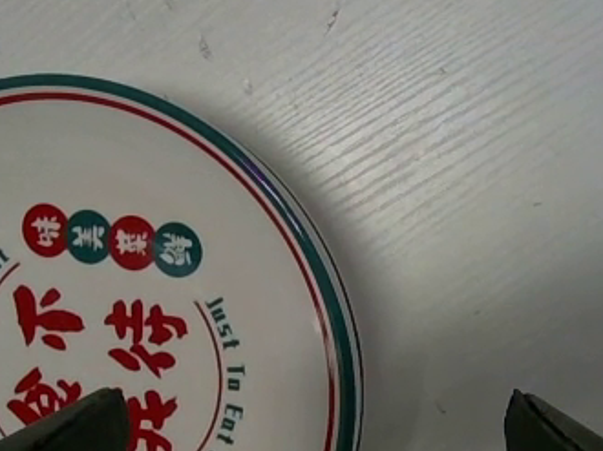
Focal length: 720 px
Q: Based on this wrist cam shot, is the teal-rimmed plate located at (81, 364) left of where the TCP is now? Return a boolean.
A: true
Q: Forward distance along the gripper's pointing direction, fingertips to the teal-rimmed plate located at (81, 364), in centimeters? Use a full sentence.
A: For the fingertips to be even with the teal-rimmed plate located at (81, 364), the arm must advance 6.9cm.
